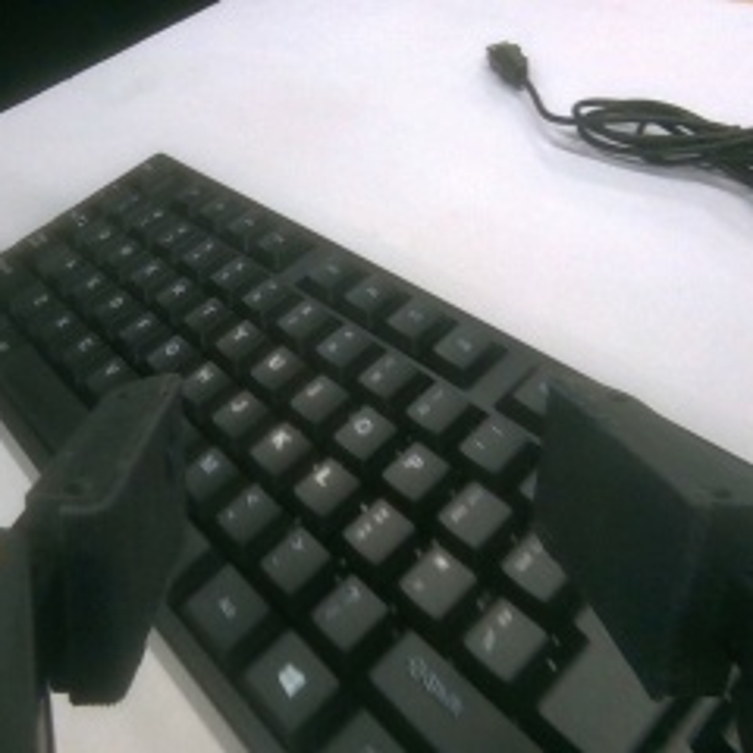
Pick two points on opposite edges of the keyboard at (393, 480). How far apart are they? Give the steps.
Real span ≈ 12.7 cm
Endpoints: (173, 646), (555, 360)
Apparent span = √((555 - 173)² + (646 - 360)²) = 477 px
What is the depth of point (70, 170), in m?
0.37
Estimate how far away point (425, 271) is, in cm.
25.9
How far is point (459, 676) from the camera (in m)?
0.14
